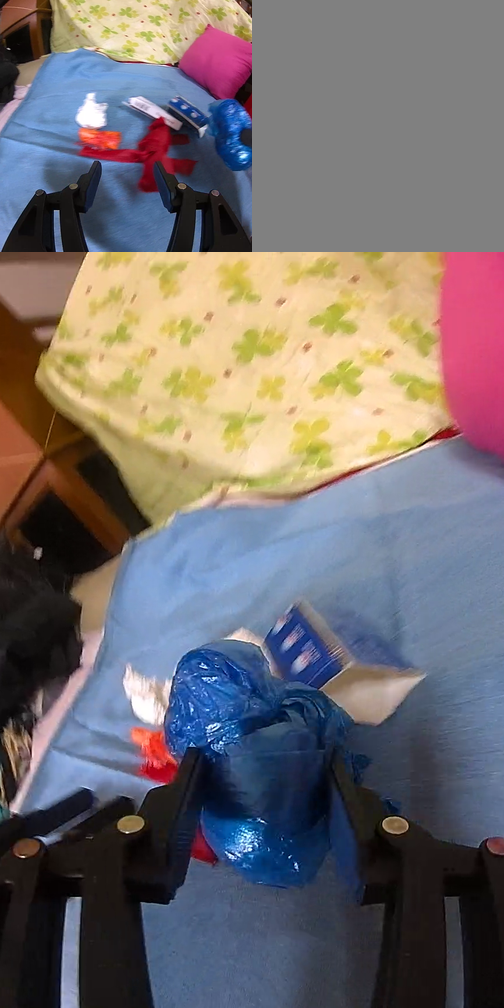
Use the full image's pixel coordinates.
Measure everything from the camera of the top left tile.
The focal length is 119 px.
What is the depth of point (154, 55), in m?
0.594
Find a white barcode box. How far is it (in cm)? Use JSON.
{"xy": [151, 111], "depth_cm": 21.2}
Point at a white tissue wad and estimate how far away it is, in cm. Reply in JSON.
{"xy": [92, 114], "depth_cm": 18.6}
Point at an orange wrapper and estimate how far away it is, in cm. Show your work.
Position in the image: (101, 138)
Opposite edges: (78, 137), (120, 142)
Apparent span = sqrt((120 - 78)^2 + (142 - 137)^2) = 42 px
True span ≈ 6.9 cm
Distance = focal length * true span / apparent span = 119 * 6.9 / 42 = 19.6 cm
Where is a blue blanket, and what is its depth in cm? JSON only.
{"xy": [68, 77], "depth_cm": 36.5}
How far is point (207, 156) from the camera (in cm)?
18.6
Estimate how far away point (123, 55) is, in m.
0.556
